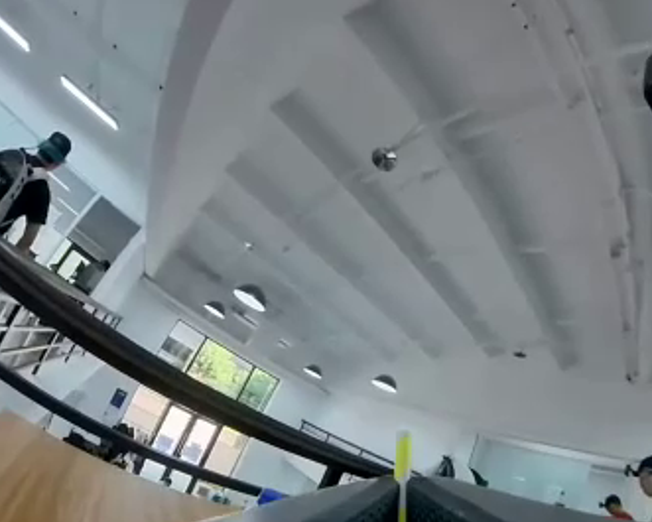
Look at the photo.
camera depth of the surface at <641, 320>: 2.35 m.
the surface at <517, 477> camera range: 4.06 m.
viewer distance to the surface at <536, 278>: 3.35 m.
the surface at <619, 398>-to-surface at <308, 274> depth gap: 3.08 m.
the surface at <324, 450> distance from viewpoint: 0.95 m.
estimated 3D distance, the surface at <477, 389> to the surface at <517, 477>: 2.11 m.
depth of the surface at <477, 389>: 5.20 m.
